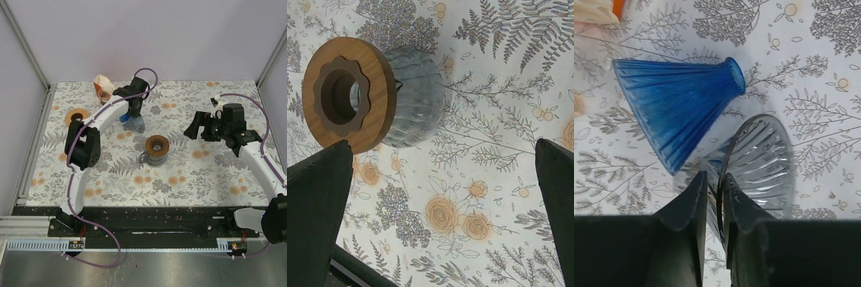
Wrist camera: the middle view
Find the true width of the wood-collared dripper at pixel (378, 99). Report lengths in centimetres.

8.0 cm

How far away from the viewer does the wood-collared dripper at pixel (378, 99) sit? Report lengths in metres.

0.251 m

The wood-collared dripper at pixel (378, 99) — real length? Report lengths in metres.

0.135 m

